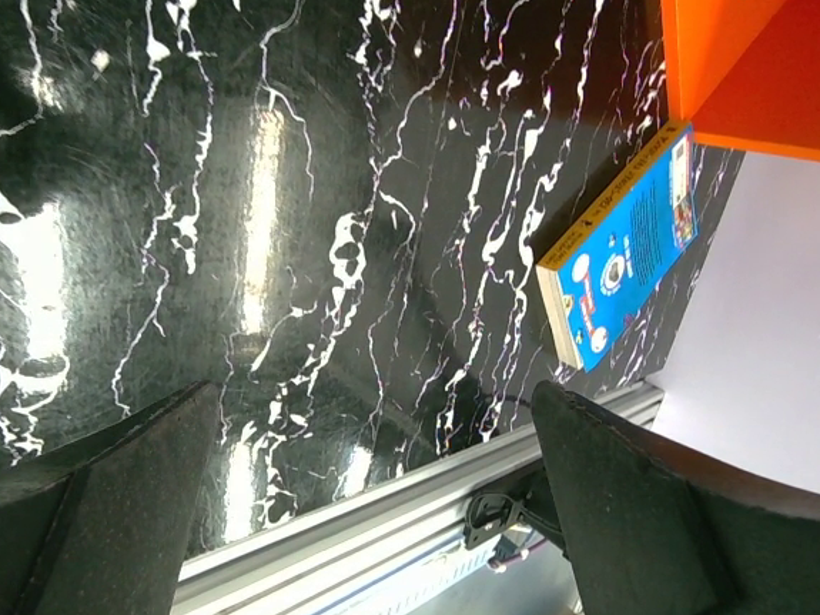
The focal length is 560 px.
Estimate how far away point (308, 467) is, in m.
0.356
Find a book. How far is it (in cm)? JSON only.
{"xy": [601, 271], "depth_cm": 46.8}
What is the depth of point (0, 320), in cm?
21.0
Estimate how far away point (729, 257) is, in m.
0.681
